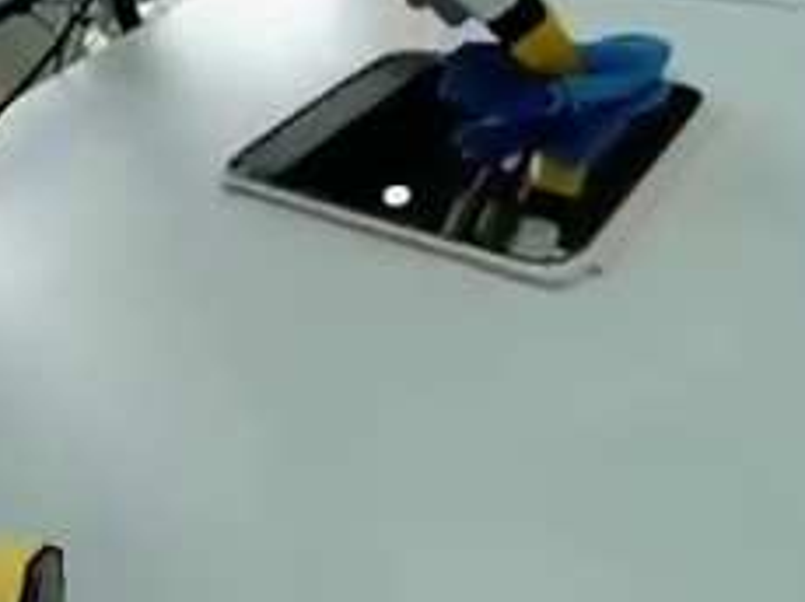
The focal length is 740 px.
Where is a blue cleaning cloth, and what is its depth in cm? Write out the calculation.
Pixel: (519, 110)
Endpoints: (460, 108), (660, 98)
Apparent size = √((660 − 460)² + (108 − 98)²) = 200 px
Real size ≈ 10.3 cm
Depth = focal length × real size ÷ apparent size = 740 × 10.3 ÷ 200 = 38.1 cm
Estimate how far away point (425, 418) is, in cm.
23.8
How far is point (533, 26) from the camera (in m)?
0.341
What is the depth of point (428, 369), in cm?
25.6
